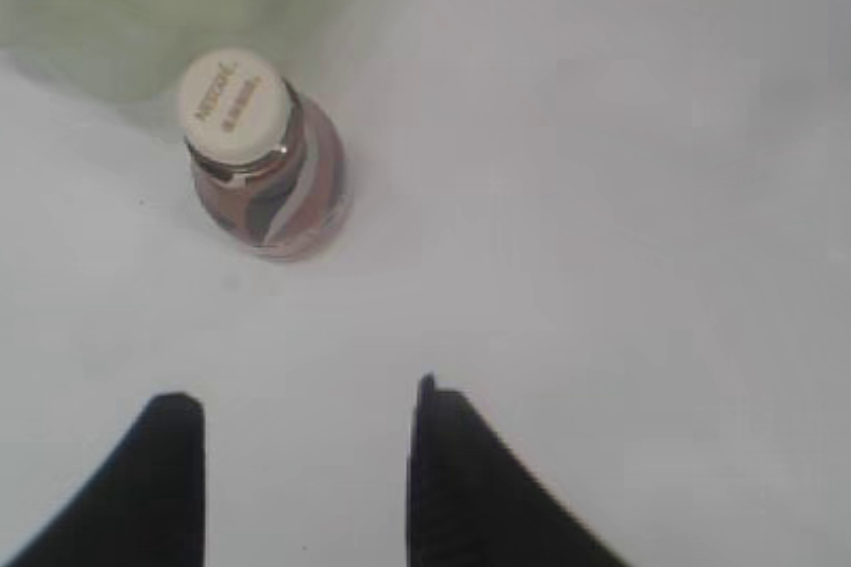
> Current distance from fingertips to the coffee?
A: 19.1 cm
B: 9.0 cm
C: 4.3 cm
A: 19.1 cm
